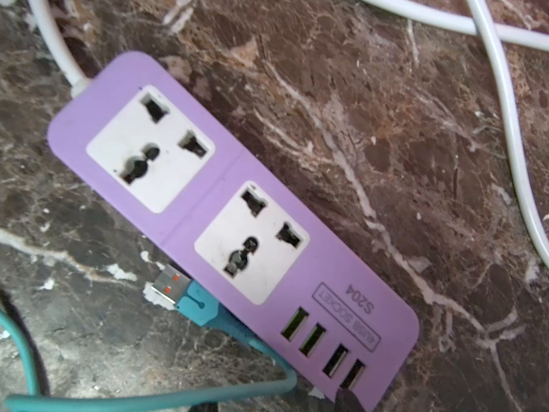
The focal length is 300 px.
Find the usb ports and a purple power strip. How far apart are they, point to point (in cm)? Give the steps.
Usb ports: at (313, 340), depth ≈ 12.0 cm
Purple power strip: at (228, 172), depth ≈ 11.6 cm
Gap in the image plane ≈ 7.1 cm
Depth gap = 12.0 - 11.6 = 0.4 cm
Straight-line distance = sqrt(gap in the image plane^2 + depth gap^2) = sqrt(7.1^2 + 0.4^2) = 7.1 cm
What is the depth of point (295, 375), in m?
0.14
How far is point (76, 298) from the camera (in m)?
0.13
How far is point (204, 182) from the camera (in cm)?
11.4
